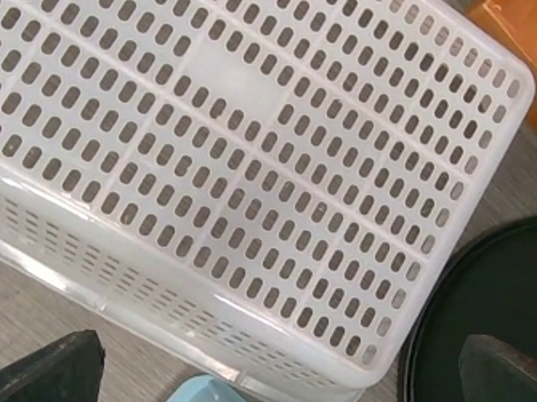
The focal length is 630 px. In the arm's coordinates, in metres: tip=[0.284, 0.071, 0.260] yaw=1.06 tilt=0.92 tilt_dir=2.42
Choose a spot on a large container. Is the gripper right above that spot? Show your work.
Large container: at (170, 96)
Spot straight below the gripper: (191, 315)
Offset right in the image ≈ -0.014 m
Offset up in the image ≈ 0.102 m
Image right, in the arm's axes = (cos(yaw), sin(yaw)) = (cos(1.06), sin(1.06)) = (0.489, 0.872)
Image up, in the arm's axes = (-sin(yaw), cos(yaw)) = (-0.872, 0.489)
Move = offset right × image right + offset up × image up = -0.014 × (0.489, 0.872) + 0.102 × (-0.872, 0.489) = (-0.096, 0.038) m
New position = tip + move = (0.284, 0.071) + (-0.096, 0.038) = (0.188, 0.109) m
Distance to move = √((-0.096)² + 0.038²) = 0.103 m
Lined up (within 0.02 m)? 0.103 ≥ 0.02, so no
